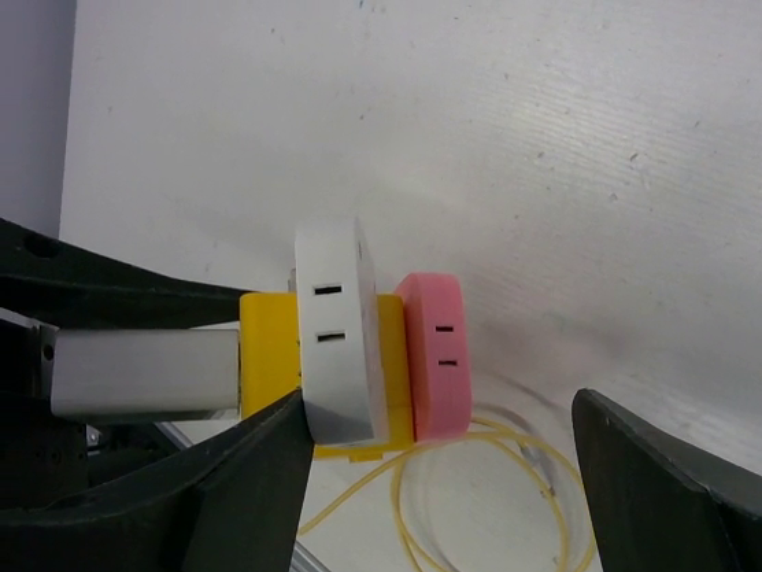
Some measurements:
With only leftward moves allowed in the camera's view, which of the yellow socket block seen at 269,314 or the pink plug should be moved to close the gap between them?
the pink plug

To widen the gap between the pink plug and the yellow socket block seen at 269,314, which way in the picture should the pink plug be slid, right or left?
right

